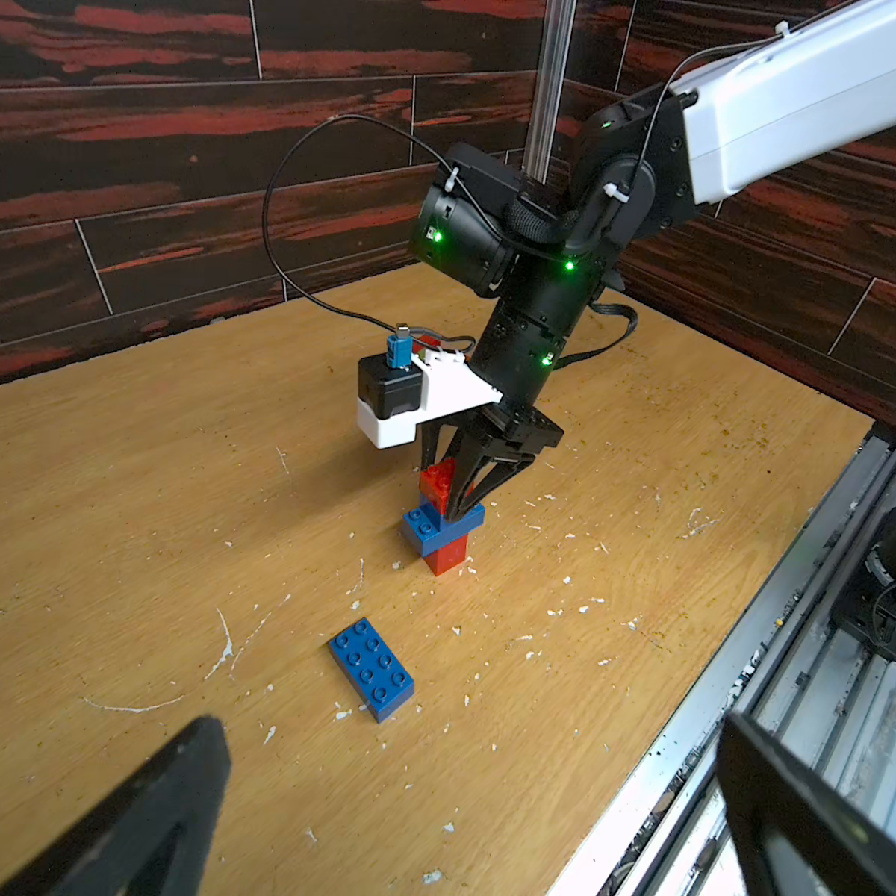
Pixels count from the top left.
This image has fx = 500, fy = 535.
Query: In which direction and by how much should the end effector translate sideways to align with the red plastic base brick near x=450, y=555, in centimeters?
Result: Left by 0.9 centimeters.
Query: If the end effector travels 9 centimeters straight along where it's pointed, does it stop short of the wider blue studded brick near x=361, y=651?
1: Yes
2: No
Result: 1: Yes
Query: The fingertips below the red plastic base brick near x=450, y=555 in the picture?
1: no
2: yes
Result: 2: yes
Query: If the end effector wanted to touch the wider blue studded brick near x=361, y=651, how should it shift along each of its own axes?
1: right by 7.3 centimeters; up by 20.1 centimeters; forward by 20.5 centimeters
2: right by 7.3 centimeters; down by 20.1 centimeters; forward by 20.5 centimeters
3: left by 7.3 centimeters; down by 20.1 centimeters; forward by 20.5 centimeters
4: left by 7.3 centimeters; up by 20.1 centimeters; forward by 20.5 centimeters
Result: 3: left by 7.3 centimeters; down by 20.1 centimeters; forward by 20.5 centimeters
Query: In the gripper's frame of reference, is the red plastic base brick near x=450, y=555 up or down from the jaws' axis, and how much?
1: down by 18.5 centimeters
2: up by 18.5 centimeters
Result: 1: down by 18.5 centimeters
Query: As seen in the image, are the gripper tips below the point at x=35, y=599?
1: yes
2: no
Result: 1: yes
